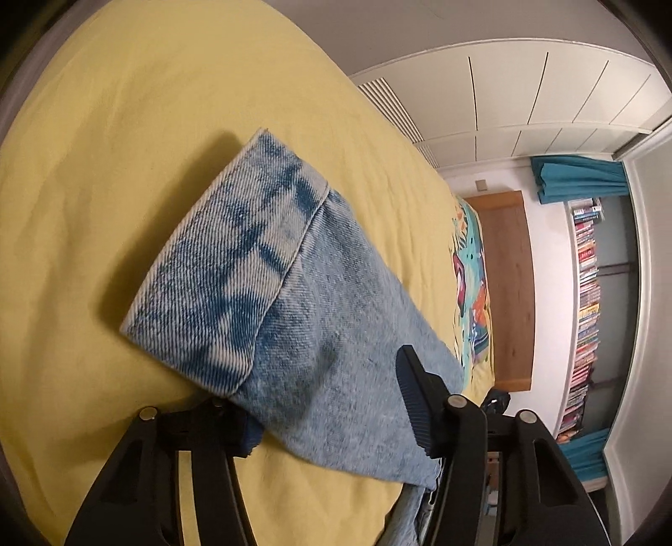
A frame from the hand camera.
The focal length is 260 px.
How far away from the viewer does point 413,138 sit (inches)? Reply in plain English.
In this image, the depth of point 413,138 is roughly 42.2 in.

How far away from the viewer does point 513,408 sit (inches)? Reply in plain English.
In this image, the depth of point 513,408 is roughly 64.3 in.

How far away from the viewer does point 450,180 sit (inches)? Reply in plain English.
In this image, the depth of point 450,180 is roughly 65.9 in.

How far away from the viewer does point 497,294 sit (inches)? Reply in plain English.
In this image, the depth of point 497,294 is roughly 62.2 in.

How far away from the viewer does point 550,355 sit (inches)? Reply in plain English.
In this image, the depth of point 550,355 is roughly 56.5 in.

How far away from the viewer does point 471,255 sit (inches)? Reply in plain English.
In this image, the depth of point 471,255 is roughly 50.3 in.

